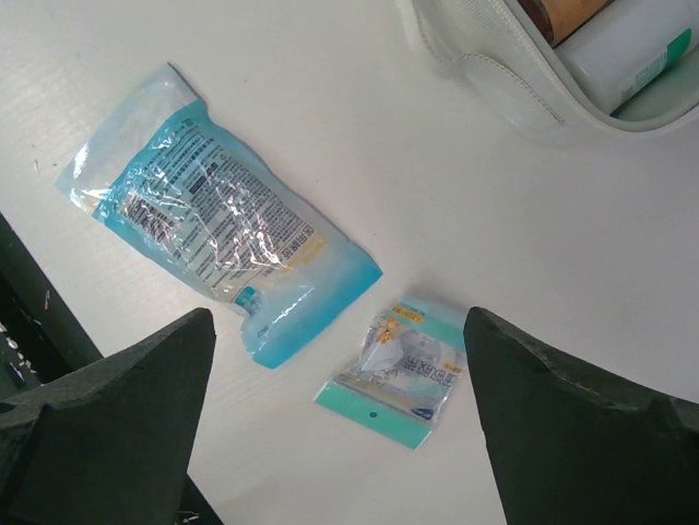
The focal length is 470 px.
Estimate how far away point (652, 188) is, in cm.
28.6
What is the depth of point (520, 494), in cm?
10.3
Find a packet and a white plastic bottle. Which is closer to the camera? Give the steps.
Packet: at (165, 177), depth ≈ 25.8 cm
White plastic bottle: at (641, 33), depth ≈ 22.0 cm
Depths: 22.0 < 25.8
Closer: white plastic bottle
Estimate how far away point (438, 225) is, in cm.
28.6
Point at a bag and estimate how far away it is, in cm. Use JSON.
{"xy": [477, 38], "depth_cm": 20.8}
